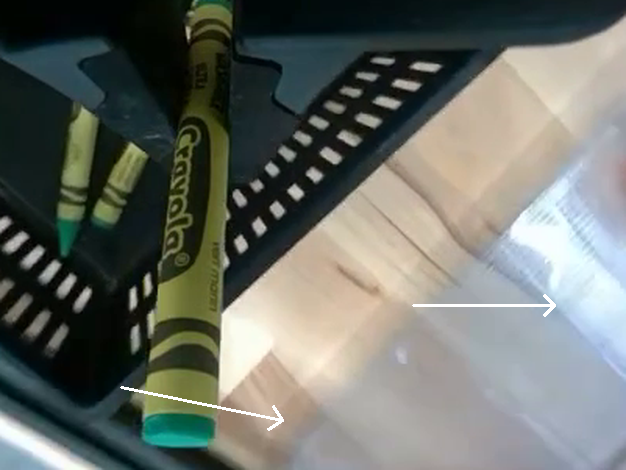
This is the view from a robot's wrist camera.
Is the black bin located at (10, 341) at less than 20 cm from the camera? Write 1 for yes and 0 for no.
1
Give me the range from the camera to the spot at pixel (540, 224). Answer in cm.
20.9
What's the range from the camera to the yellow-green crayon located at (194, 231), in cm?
6.8
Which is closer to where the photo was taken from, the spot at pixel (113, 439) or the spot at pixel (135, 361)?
spot at pixel (135, 361)
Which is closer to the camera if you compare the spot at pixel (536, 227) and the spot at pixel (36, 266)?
spot at pixel (36, 266)
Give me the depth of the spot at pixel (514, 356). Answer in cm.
22.4
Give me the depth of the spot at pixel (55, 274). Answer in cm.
15.4
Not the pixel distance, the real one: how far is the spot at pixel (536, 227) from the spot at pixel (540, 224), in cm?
0.2
